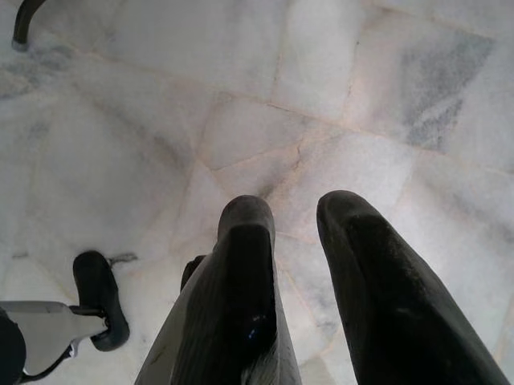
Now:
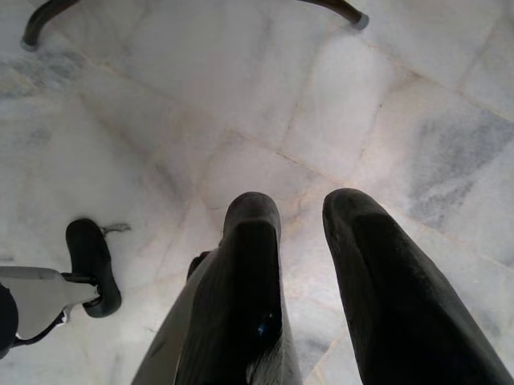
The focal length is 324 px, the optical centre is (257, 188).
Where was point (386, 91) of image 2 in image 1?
[361, 30]
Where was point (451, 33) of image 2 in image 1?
out of view
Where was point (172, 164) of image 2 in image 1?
[169, 134]
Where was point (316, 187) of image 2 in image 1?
[312, 131]
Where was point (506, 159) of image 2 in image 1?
[489, 72]
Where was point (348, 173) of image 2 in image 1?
[340, 112]
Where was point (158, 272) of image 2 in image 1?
[172, 241]
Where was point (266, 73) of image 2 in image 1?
[244, 33]
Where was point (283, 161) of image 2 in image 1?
[276, 112]
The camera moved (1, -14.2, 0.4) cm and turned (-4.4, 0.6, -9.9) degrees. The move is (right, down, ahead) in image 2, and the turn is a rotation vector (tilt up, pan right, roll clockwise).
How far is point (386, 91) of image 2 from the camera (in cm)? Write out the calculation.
In image 1: (361, 30)
Lens distortion: small
With the camera's turn undone = (361, 30) rotated by (4.4, -0.6, 9.9) degrees = (390, 20)
Shift in y = 20 - 91 = -71 px
Pixels from centre = 20 - 188 = -168 px
Depth = (focal length * move down - pixels from centre * move ahead) / shift = (324 * (-14.2) - (-168) * 0.4) / (-71) = (-4600.8 - (-67.2)) / (-71) = -4533.6 / (-71) = 63.9 cm
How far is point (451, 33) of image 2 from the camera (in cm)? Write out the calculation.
In image 1: out of view, so can't triangulate
Depth ≈ 62.2 cm
